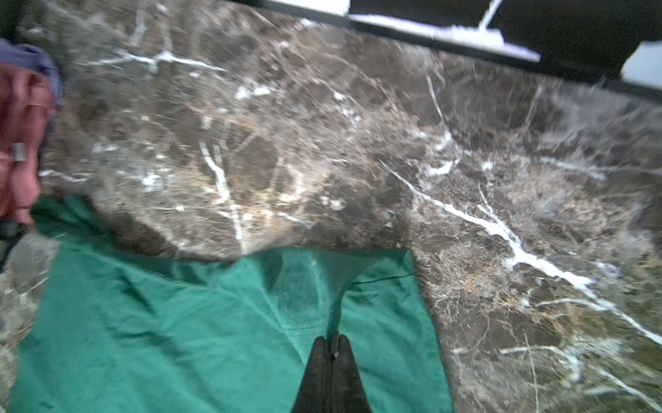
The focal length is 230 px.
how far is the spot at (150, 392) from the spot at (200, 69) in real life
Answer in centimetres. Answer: 39.8 centimetres
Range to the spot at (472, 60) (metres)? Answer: 0.225 metres
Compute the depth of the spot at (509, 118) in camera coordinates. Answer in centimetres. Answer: 21.4 centimetres
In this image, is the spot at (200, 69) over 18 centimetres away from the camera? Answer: Yes
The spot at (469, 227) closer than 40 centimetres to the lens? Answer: Yes
